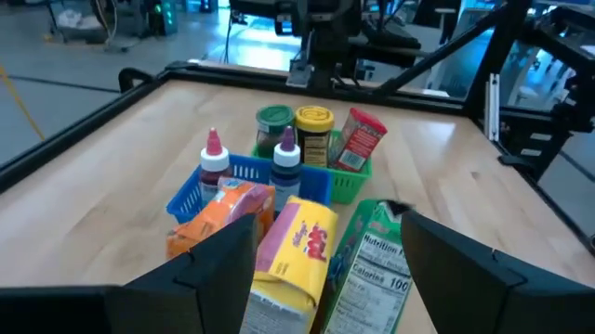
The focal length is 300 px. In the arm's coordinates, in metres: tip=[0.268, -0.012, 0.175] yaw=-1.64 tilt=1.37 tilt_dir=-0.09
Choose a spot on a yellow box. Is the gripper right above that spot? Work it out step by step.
Yellow box: at (297, 250)
Where the gripper would land: below the picture
Error right in the picture ≈ -0.005 m
Error up in the picture ≈ 0.034 m
Picture right, in the arm's axes = (cos(yaw), sin(yaw)) = (cos(-1.64), sin(-1.64)) = (-0.069, -0.998)
Picture up, in the arm's axes = (-sin(yaw), cos(yaw)) = (0.998, -0.069)
Move = error right × picture right + error up × picture up = -0.005 × (-0.069, -0.998) + 0.034 × (0.998, -0.069) = (0.034, 0.003) m
Goal = tip + move = (0.268, -0.012) + (0.034, 0.003) = (0.302, -0.009) m
Length of the move = √(0.034² + 0.003²) = 0.034 m
Lined up (within 0.02 m)? 0.034 ≥ 0.02, so no
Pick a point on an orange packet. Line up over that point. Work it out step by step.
Orange packet: at (218, 218)
Where the gripper would land: below the picture
Error right in the picture ≈ -0.051 m
Error up in the picture ≈ 0.044 m
Picture right, in the arm's axes = (cos(yaw), sin(yaw)) = (cos(-1.64), sin(-1.64)) = (-0.069, -0.998)
Picture up, in the arm's axes = (-sin(yaw), cos(yaw)) = (0.998, -0.069)
Move = error right × picture right + error up × picture up = -0.051 × (-0.069, -0.998) + 0.044 × (0.998, -0.069) = (0.047, 0.048) m
Goal = tip + move = (0.268, -0.012) + (0.047, 0.048) = (0.315, 0.036) m
Length of the move = √(0.047² + 0.048²) = 0.067 m
Already lined up (within 0.02 m)? 0.067 ≥ 0.02, so no
